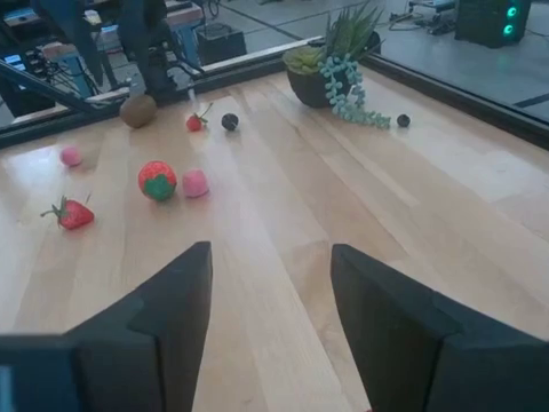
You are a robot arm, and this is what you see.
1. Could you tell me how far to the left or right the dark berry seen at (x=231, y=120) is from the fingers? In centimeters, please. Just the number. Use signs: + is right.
-2.1
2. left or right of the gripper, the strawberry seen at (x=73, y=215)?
left
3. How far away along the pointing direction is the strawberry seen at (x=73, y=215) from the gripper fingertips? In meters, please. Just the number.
0.275
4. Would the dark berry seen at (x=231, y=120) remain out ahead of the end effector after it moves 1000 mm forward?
nope
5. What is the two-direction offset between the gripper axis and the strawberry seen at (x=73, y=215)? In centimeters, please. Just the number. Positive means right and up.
[-18.9, -9.7]
